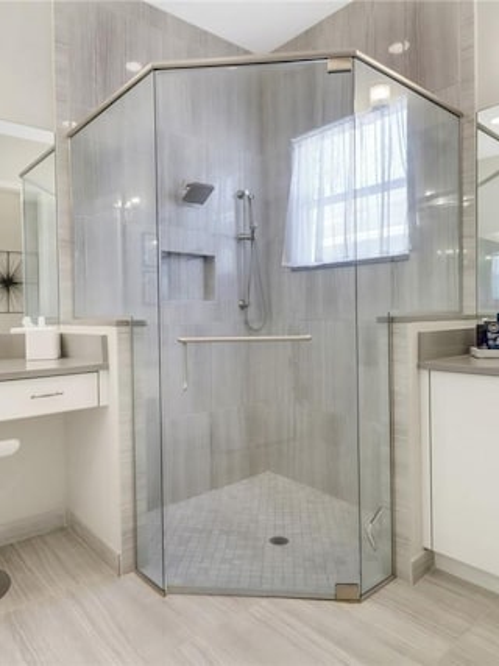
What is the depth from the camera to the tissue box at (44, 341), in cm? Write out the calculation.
Edge pixels: (24, 343), (61, 343)
Physical size across the line of sight ~ 17.5 cm
Apparent size = 61 - 24 = 37 px
Focal length ~ 470 px
Depth = focal length * physical size / apparent size = 470 * 17.5 / 37 = 222.3 cm
